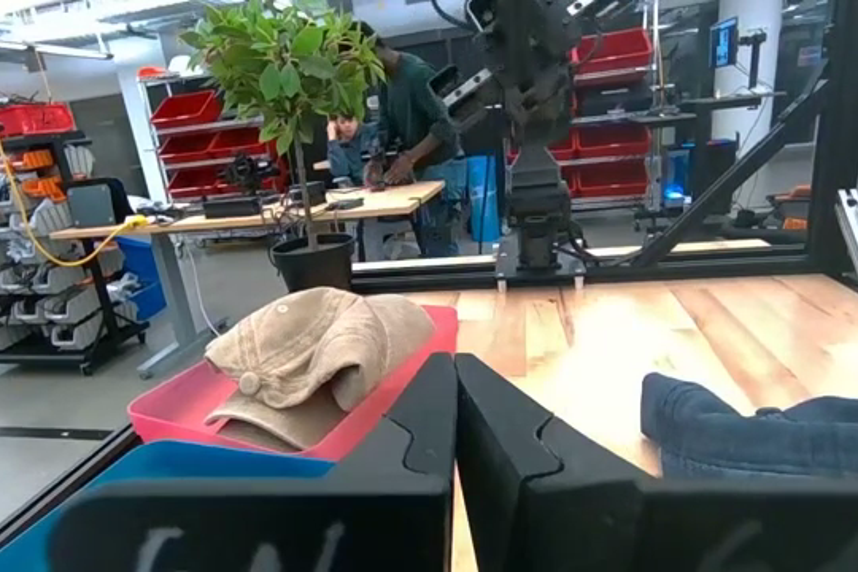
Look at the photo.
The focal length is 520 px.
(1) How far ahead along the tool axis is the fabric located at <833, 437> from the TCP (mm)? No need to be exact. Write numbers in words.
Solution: one hundred thirty-nine millimetres
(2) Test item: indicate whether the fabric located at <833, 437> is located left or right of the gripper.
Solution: right
